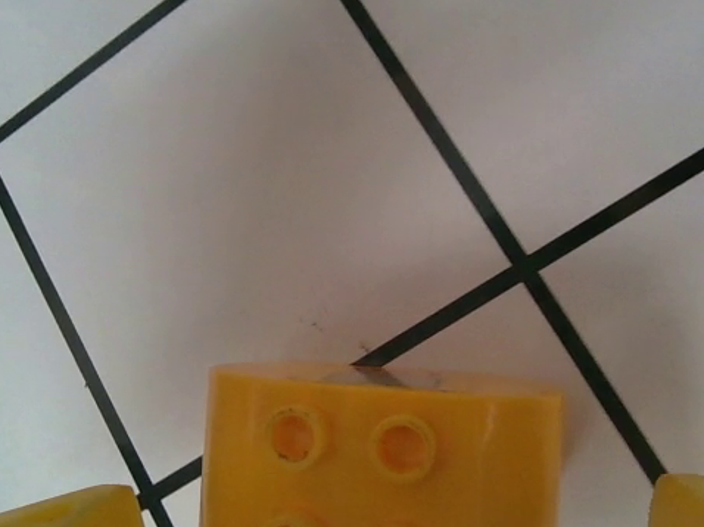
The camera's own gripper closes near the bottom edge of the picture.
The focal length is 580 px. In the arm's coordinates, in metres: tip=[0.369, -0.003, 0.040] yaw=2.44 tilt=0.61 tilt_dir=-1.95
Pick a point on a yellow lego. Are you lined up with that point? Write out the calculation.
Yellow lego: pixel (401, 486)
Spot straight below the gripper: (392, 512)
Error right in the picture ≈ 0.003 m
Error up in the picture ≈ 0.005 m
Picture right, in the arm's axes = (cos(yaw), sin(yaw)) = (cos(2.44), sin(2.44)) = (-0.764, 0.645)
Picture up, in the arm's axes = (-sin(yaw), cos(yaw)) = (-0.645, -0.764)
Move = error right × picture right + error up × picture up = 0.003 × (-0.764, 0.645) + 0.005 × (-0.645, -0.764) = (-0.006, -0.002) m
New position = tip + move = (0.369, -0.003) + (-0.006, -0.002) = (0.363, -0.005) m
Distance to move = √((-0.006)² + (-0.002)²) = 0.006 m
Lined up (within 0.02 m)? 0.006 < 0.02, so yes
